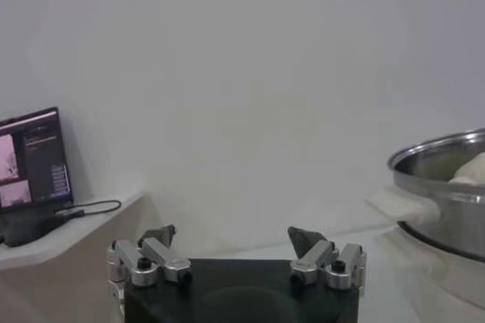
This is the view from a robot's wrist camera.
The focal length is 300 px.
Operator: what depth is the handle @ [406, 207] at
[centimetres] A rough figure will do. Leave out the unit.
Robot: 31
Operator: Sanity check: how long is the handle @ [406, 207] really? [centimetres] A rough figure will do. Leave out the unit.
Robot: 7
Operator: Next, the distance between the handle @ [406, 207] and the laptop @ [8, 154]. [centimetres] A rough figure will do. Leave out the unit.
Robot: 92
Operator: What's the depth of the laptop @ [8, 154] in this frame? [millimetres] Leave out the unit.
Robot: 796
